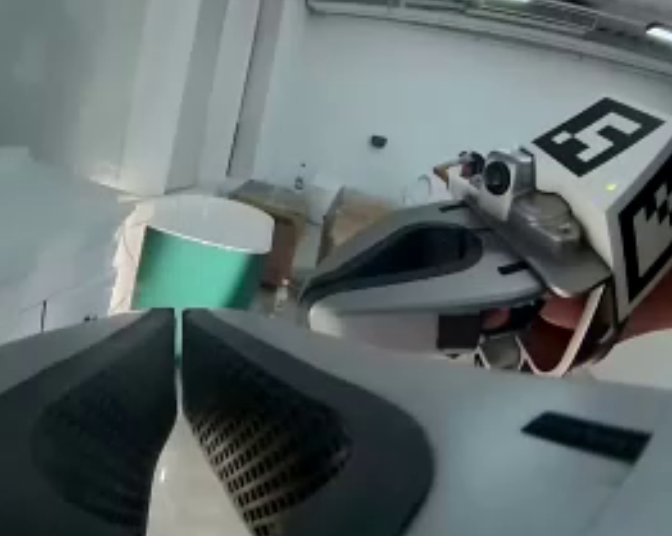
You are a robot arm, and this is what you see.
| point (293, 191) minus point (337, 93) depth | -1.37 m |
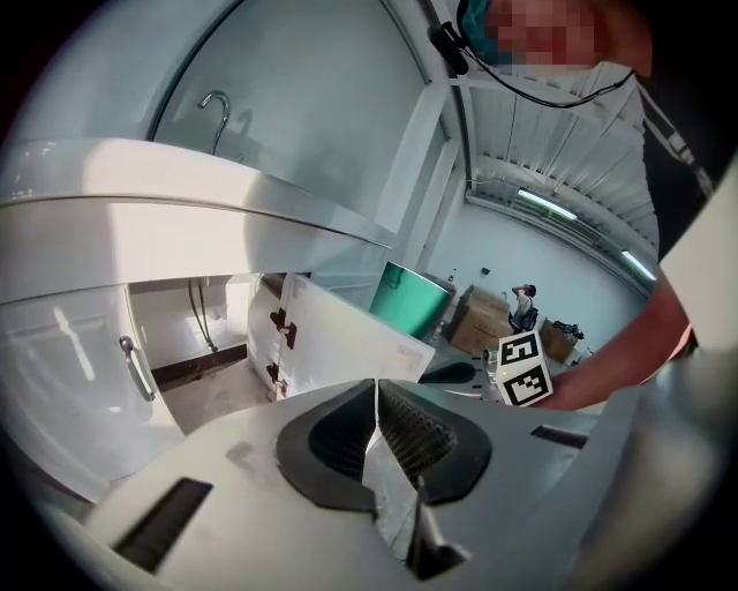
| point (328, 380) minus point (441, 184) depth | -1.72 m |
